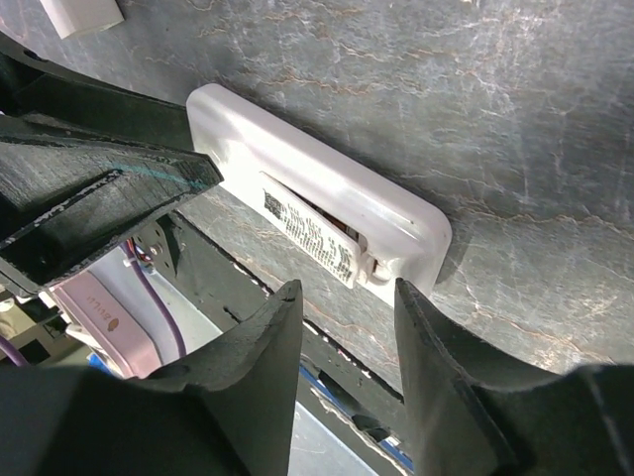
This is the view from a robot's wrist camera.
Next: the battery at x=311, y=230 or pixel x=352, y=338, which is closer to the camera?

The battery at x=311, y=230.

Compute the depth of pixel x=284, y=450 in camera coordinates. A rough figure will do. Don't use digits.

Eleven centimetres.

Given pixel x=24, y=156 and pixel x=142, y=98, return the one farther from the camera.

Pixel x=142, y=98.

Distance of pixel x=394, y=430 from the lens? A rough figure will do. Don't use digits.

Twenty-seven centimetres.

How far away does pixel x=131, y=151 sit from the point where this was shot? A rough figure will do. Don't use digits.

Sixteen centimetres.

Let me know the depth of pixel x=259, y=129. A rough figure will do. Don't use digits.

Seventeen centimetres.

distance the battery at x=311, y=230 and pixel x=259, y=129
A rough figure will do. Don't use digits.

Four centimetres.

